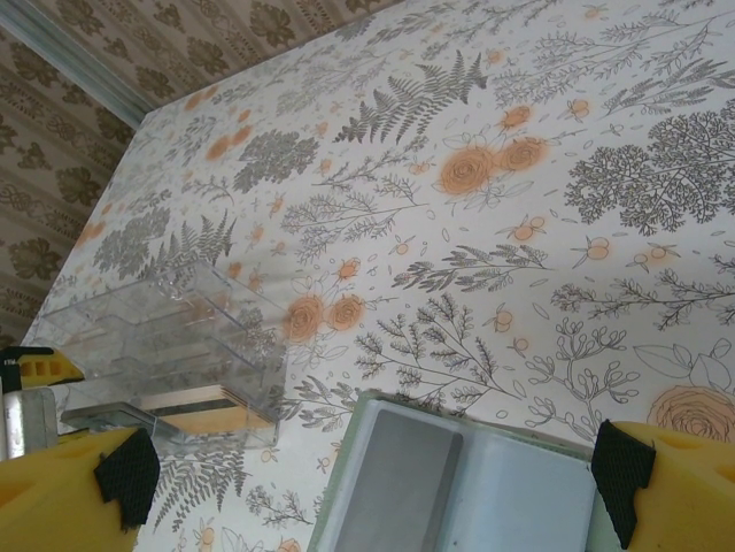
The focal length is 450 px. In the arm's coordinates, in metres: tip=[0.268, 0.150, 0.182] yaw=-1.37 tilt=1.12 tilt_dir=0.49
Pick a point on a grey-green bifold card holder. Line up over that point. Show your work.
Grey-green bifold card holder: at (411, 454)
Spot straight below the gripper: (549, 515)
Offset right in the image ≈ -0.066 m
Offset up in the image ≈ 0.035 m
Image right, in the arm's axes = (cos(yaw), sin(yaw)) = (cos(-1.37), sin(-1.37)) = (0.199, -0.980)
Image up, in the arm's axes = (-sin(yaw), cos(yaw)) = (0.980, 0.199)
Move = offset right × image right + offset up × image up = -0.066 × (0.199, -0.980) + 0.035 × (0.980, 0.199) = (0.021, 0.072) m
New position = tip + move = (0.268, 0.150) + (0.021, 0.072) = (0.289, 0.222) m
Length of the move = √(0.021² + 0.072²) = 0.075 m
Lined up already (within 0.02 m)? 0.075 ≥ 0.02, so no
